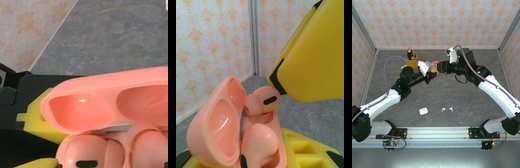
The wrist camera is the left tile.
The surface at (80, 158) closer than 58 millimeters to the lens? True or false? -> false
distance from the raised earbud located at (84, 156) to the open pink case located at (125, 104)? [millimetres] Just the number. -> 23
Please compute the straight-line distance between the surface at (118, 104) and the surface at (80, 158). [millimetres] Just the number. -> 23
